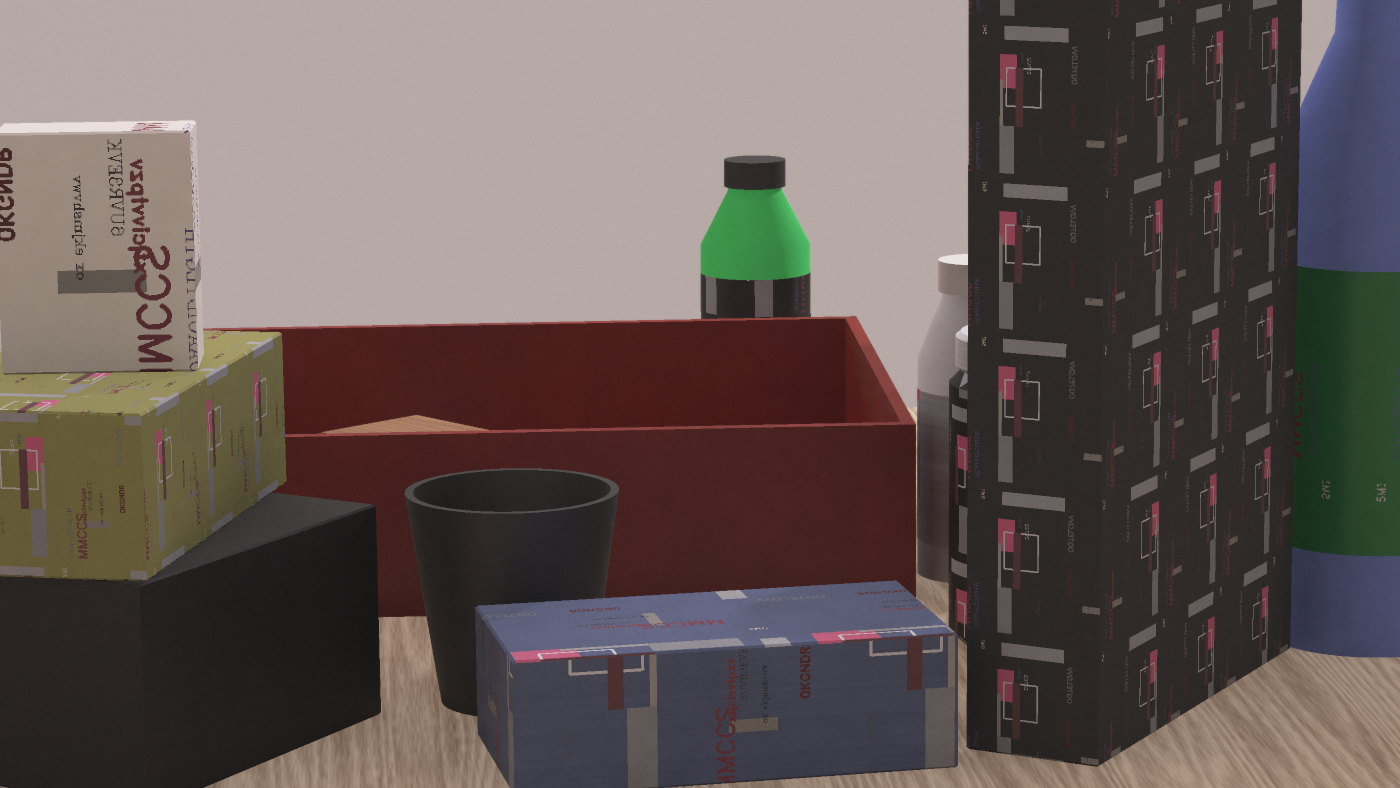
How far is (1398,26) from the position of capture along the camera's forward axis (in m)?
1.516

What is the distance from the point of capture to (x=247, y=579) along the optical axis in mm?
1391

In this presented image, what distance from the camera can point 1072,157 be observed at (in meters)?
1.360

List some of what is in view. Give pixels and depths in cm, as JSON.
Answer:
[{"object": "box", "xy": [716, 687], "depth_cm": 137.2}]

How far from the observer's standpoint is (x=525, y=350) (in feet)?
6.097

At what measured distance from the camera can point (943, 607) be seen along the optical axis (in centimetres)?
162.4

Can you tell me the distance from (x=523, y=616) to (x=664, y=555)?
0.685ft

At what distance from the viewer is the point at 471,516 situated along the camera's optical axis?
144.1 cm

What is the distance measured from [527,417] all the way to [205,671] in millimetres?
505

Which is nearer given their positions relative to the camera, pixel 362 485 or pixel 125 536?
pixel 125 536

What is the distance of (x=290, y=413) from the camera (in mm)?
1858

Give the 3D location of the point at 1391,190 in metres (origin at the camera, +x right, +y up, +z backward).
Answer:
(0.260, 0.076, -1.505)

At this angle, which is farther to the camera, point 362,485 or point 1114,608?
point 362,485

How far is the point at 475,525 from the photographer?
1442 mm

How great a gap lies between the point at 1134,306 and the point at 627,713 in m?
0.225

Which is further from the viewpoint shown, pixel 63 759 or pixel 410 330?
pixel 410 330

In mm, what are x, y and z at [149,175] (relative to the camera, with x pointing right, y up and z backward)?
(-191, 76, -1392)

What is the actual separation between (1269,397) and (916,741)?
21.9 cm
